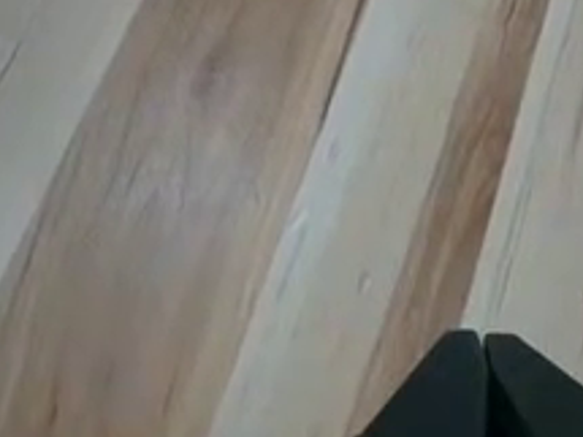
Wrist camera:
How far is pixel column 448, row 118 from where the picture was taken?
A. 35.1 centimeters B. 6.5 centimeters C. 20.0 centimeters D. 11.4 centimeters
C
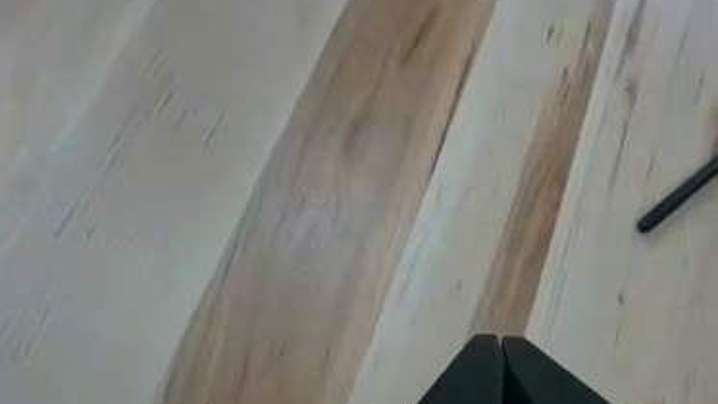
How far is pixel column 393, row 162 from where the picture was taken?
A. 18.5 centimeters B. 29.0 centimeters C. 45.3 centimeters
A
